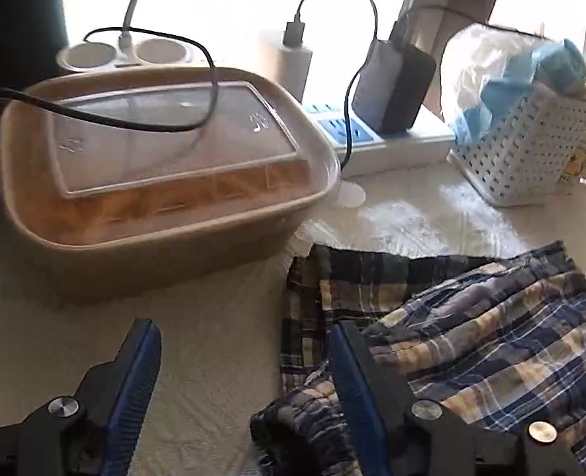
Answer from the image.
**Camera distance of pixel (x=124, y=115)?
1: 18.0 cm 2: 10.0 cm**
1

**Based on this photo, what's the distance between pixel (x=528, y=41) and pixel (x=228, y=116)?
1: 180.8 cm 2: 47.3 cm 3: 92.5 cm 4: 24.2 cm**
4

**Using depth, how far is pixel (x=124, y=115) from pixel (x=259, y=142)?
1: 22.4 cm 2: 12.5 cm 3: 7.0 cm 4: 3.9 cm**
3

